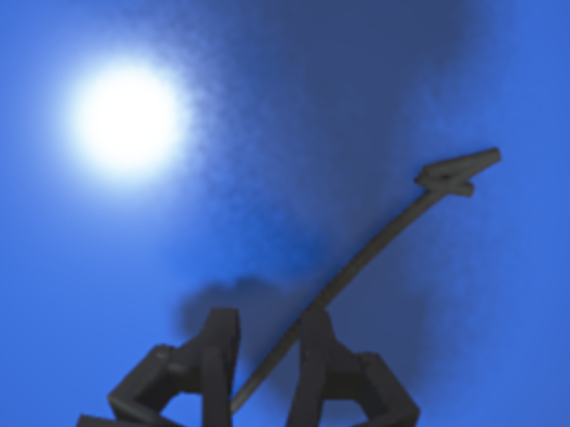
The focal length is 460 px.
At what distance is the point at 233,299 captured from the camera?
178mm

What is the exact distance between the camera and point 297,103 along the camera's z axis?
0.16 m

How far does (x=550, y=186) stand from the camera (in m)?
0.18

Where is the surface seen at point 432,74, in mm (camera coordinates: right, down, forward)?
(54, -51, 159)

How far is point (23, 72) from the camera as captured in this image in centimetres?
14.5

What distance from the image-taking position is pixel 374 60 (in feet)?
0.51

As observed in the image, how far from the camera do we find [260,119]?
0.16 m

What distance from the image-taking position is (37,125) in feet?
0.50

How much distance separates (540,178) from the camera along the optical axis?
0.17 metres

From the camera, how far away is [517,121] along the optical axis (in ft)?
0.55

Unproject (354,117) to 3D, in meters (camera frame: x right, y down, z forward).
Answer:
(0.025, -0.034, 0.161)
